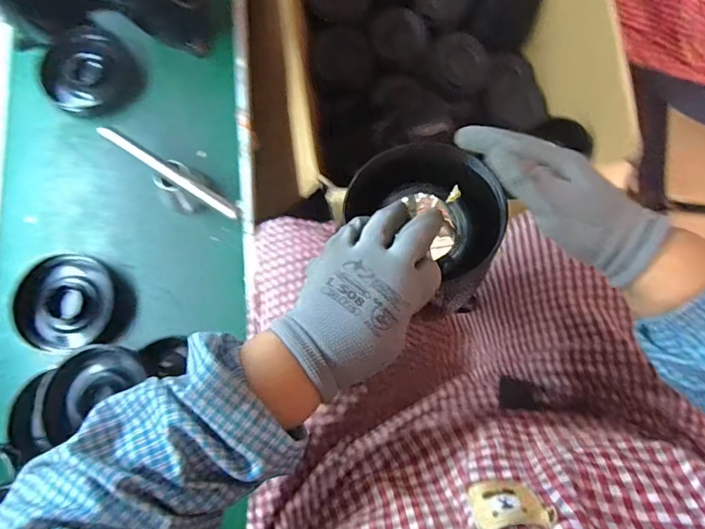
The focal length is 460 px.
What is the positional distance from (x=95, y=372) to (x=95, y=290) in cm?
10.6

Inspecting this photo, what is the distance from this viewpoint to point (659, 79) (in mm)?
978

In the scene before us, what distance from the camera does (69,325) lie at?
0.566 m

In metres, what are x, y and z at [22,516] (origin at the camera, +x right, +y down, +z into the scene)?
(-0.174, 0.133, 0.243)

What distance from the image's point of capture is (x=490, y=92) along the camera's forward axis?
898 millimetres

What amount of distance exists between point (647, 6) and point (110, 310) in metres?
1.095

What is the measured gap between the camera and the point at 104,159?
0.622 metres

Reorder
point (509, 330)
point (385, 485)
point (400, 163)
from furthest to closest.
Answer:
point (509, 330), point (400, 163), point (385, 485)

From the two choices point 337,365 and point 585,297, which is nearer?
point 337,365

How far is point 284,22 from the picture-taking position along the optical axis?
0.703m

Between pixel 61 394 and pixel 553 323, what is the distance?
1.778ft

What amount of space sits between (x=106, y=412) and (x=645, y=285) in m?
0.362

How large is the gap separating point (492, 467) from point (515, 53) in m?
0.935

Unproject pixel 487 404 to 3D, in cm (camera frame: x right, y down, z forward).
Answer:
(13.1, 13.5, 44.3)

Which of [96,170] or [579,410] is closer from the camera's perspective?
[579,410]

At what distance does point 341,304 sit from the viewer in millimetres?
299

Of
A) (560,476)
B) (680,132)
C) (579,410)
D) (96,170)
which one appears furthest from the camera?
(680,132)

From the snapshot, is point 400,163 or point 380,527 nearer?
point 380,527

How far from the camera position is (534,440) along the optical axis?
0.311 metres

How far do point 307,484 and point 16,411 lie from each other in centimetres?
34.0

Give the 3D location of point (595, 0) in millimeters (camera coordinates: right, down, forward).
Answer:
(374, -407, 707)

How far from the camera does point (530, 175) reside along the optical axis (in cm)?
31.7

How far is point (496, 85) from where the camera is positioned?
90.5 cm
